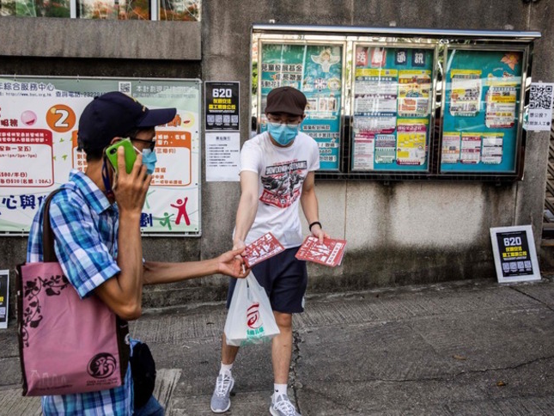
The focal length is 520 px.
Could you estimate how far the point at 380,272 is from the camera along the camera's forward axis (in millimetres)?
6187

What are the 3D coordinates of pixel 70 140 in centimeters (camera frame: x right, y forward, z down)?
(-221, 554, -72)

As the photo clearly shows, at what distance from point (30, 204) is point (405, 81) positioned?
4380 mm

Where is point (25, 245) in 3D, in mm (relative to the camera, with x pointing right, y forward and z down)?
(-2756, 5651, 409)

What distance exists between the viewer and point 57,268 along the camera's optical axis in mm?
1731

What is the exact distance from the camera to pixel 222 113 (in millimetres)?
5665

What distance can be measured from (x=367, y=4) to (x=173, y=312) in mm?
4020

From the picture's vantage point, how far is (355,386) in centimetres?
396

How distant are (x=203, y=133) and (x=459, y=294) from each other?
3407 mm

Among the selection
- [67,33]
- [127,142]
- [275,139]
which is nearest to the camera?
[127,142]

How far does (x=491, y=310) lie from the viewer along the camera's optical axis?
213 inches

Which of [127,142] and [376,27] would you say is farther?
[376,27]

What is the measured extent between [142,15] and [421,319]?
4.35 meters

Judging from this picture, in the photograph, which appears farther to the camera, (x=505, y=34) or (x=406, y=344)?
(x=505, y=34)

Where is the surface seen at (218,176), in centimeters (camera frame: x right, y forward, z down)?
(-65, 576, -35)

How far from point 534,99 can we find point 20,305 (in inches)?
242

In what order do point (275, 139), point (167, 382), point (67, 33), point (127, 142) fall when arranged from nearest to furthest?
1. point (127, 142)
2. point (275, 139)
3. point (167, 382)
4. point (67, 33)

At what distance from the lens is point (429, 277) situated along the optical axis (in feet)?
20.6

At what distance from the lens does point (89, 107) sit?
1860mm

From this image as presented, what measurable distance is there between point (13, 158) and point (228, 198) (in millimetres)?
2330

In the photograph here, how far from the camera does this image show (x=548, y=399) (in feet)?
12.1

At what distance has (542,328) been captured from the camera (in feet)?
16.2
